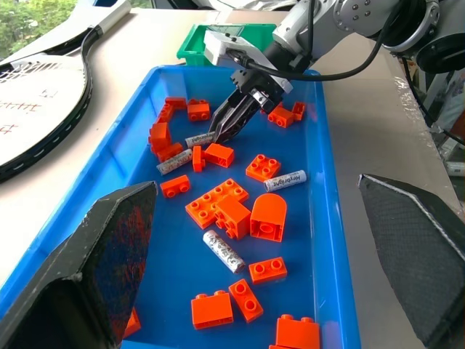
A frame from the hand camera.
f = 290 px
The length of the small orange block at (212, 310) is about 3 centimetres.
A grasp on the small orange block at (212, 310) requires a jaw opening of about 2 centimetres.
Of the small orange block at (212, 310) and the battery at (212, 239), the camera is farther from the battery.
